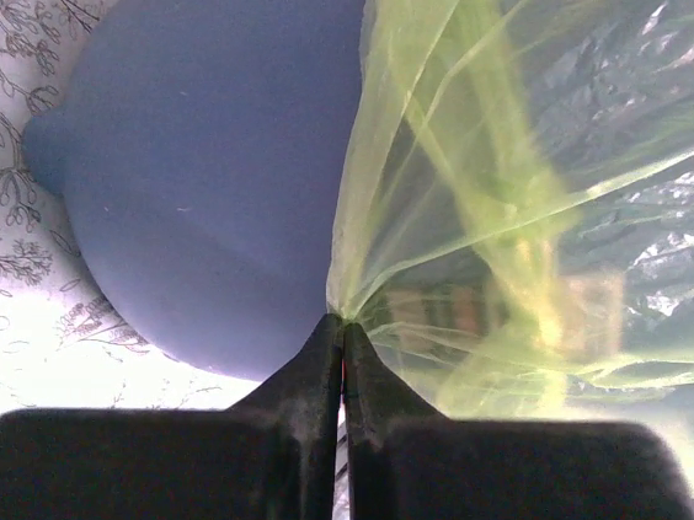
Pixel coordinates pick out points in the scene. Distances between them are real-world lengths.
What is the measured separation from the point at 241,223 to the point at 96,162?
2.64 inches

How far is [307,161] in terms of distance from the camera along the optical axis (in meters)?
0.15

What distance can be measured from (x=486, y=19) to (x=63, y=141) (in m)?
0.16

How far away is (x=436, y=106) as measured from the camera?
127mm

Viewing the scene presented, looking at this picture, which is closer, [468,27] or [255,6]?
[468,27]

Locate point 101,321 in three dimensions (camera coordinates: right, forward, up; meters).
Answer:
(-0.114, 0.221, -0.029)

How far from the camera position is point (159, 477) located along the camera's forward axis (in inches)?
1.23

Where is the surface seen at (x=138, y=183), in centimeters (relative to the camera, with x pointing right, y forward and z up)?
(-7.7, 17.8, 2.8)

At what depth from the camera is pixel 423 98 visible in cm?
12.7

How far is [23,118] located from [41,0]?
0.05m

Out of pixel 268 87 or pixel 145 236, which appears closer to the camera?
pixel 268 87

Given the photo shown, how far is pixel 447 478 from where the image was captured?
0.03 m

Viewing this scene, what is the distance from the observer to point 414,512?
31 millimetres

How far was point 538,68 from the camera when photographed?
4.82 inches

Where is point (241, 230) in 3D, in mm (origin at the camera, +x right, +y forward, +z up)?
(-36, 166, 10)

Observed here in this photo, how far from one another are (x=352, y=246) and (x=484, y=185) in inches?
1.57

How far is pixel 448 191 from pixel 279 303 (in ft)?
0.24

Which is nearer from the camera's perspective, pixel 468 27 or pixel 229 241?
pixel 468 27

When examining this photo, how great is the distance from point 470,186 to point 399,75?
0.114ft

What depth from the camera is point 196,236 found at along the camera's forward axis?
0.17 meters

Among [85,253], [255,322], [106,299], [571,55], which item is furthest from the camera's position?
[106,299]

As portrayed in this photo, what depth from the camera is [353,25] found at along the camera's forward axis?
5.65 inches

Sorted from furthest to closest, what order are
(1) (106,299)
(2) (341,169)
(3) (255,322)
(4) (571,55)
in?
(1) (106,299), (3) (255,322), (2) (341,169), (4) (571,55)
